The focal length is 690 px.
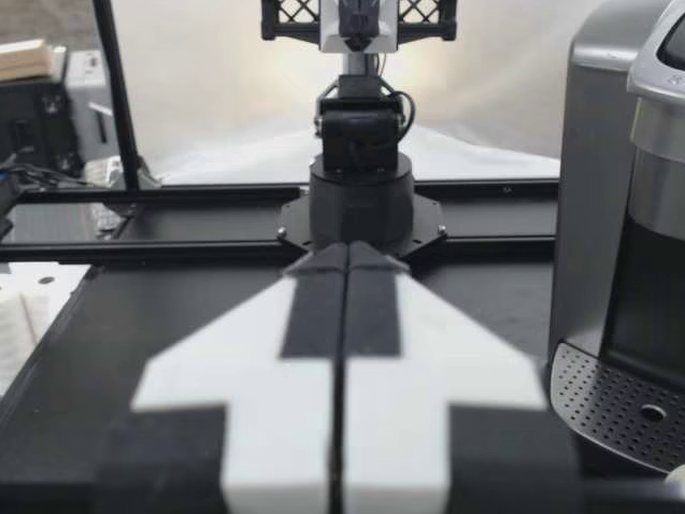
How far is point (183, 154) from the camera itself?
106.8 cm

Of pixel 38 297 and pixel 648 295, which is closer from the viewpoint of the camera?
pixel 648 295

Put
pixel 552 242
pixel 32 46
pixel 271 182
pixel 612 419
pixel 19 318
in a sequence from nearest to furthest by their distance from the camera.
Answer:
pixel 612 419, pixel 19 318, pixel 552 242, pixel 271 182, pixel 32 46

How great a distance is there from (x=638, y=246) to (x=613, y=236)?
2.0 cm

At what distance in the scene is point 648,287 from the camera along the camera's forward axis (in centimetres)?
52.7

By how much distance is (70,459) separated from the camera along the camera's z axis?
1.711ft

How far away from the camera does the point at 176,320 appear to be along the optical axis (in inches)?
27.12

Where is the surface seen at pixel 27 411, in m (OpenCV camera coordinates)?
(-0.264, 0.130, 0.571)

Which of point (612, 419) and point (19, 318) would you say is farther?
point (19, 318)

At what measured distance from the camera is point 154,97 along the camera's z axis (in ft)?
3.338

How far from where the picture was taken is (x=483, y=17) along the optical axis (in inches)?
41.79

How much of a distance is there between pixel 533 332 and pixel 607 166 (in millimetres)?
211

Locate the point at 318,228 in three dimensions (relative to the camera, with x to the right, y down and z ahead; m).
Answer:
(-0.027, -0.032, 0.774)

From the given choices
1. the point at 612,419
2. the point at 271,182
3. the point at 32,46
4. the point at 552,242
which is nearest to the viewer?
the point at 612,419

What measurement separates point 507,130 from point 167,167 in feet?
1.781

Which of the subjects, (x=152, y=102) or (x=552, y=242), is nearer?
(x=552, y=242)

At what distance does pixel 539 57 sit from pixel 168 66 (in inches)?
22.03

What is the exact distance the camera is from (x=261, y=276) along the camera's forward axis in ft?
2.505

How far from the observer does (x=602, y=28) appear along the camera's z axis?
0.490 metres

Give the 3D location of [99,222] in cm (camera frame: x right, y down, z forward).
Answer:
(-31.8, -4.6, 89.5)

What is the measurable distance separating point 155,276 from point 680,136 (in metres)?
0.556

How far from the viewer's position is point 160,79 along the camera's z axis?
100.9cm

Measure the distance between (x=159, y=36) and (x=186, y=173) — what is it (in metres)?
0.199
